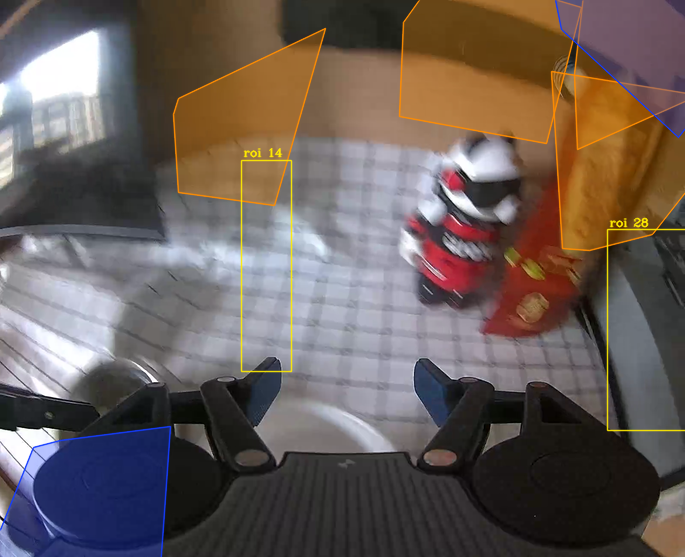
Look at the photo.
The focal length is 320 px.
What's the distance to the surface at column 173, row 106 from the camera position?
365 millimeters.
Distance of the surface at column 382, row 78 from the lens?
330 millimeters.
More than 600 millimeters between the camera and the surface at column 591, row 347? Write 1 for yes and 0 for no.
0
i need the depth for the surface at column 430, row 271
391 millimeters.
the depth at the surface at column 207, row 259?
450 millimeters.
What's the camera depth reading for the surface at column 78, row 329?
336 millimeters.
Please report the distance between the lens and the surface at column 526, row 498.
39 millimeters.
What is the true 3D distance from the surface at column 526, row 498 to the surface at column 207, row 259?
480 millimeters.
